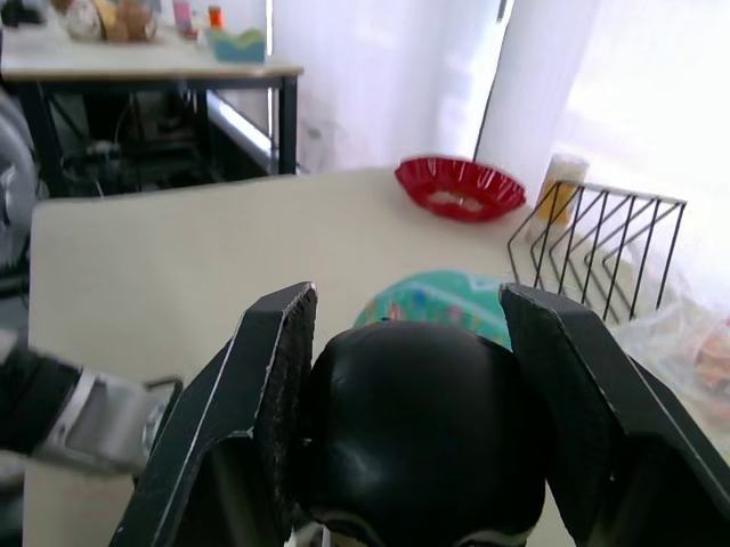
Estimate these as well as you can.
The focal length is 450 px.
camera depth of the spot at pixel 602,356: 2.6 inches.
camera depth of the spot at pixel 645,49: 28.1 inches.
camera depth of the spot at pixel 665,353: 19.6 inches.
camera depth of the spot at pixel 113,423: 11.8 inches.
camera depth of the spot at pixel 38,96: 46.7 inches.
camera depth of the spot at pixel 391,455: 2.6 inches.
